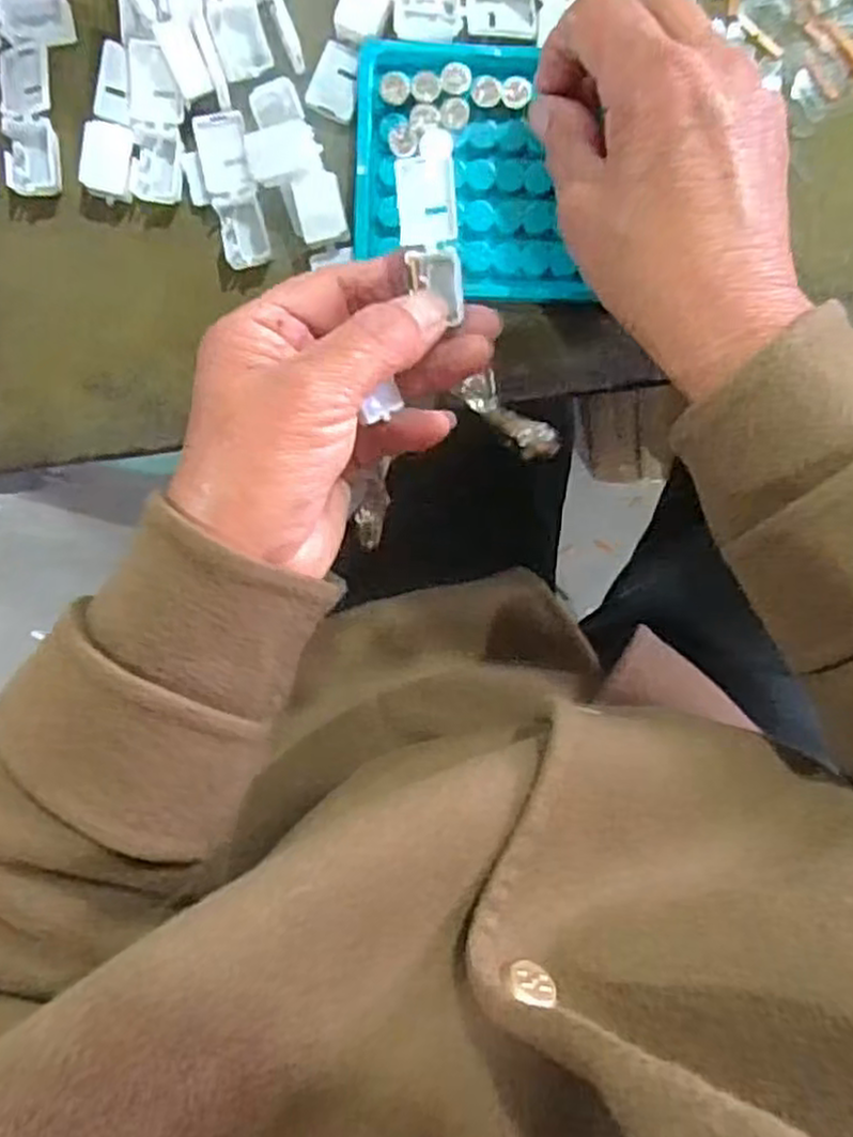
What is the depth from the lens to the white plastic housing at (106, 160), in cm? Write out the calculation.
Edge pixels: (109, 122), (104, 199)
Physical size across the view ~ 3.0 cm
Size in pixels = sqrt((109 - 104)**2 + (199 - 122)**2) = 77 px
Focal length ~ 780 px
Distance = focal length * physical size / size in pixels = 780 * 3.0 / 77 = 30.4 cm
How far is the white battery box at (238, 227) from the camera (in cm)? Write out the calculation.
Edge pixels: (236, 196), (252, 269)
Physical size across the view ~ 3.0 cm
Size in pixels = sqrt((252 - 236)**2 + (269 - 196)**2) = 75 px
Distance = focal length * physical size / size in pixels = 780 * 3.0 / 75 = 31.2 cm
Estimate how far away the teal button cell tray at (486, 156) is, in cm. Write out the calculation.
Edge pixels: (473, 44), (473, 300)
Physical size across the view ~ 10.0 cm
Size in pixels = 300 - 44 = 256 px
Distance = focal length * physical size / size in pixels = 780 * 10.0 / 256 = 30.5 cm
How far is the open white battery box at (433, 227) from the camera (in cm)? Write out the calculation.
Edge pixels: (436, 126), (451, 327)
Physical size across the view ~ 6.8 cm
Size in pixels = sqrt((451 - 436)**2 + (327 - 126)**2) = 202 px
Distance = focal length * physical size / size in pixels = 780 * 6.8 / 202 = 26.3 cm
